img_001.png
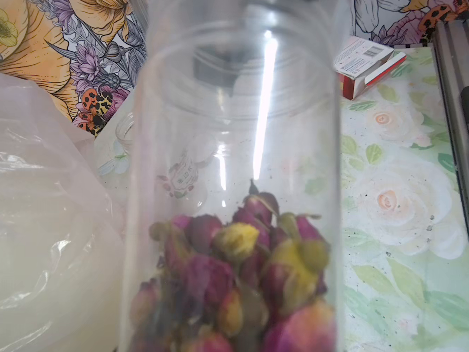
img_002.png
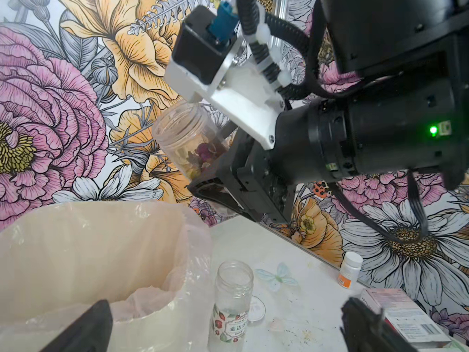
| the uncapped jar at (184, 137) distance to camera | 8.6 inches. |
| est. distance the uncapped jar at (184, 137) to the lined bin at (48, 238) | 9.9 inches. |
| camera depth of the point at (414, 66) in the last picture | 5.2 inches. |
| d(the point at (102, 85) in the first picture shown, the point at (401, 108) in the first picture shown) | 27.0 inches. |
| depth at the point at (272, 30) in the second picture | 6.0 inches. |
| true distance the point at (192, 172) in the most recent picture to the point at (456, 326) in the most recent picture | 30.8 inches. |
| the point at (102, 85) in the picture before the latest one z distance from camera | 24.7 inches. |
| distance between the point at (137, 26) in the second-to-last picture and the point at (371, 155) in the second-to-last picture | 28.5 inches. |
